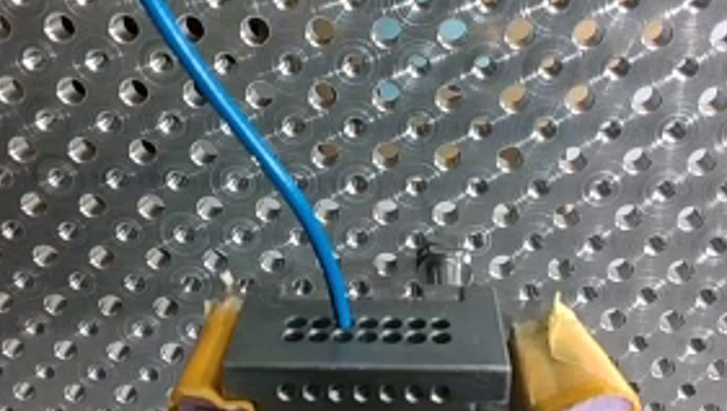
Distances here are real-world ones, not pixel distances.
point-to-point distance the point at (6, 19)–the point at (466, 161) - 150mm
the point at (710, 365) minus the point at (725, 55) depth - 47mm
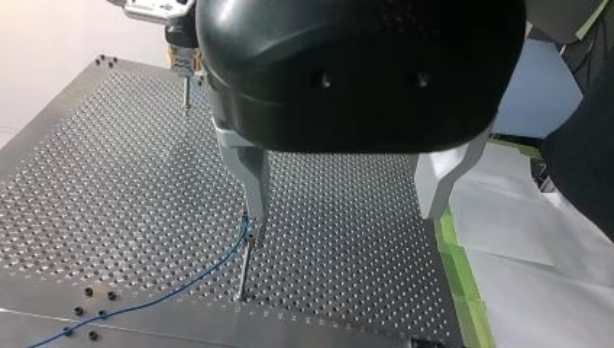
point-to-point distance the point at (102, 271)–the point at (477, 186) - 765mm
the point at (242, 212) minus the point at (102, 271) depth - 147mm
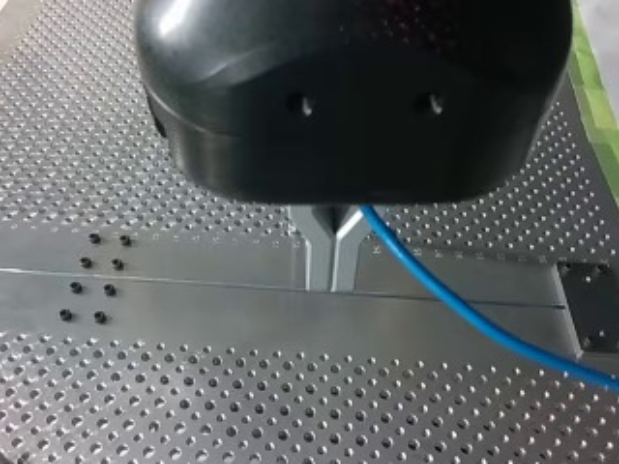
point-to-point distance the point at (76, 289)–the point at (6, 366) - 87mm
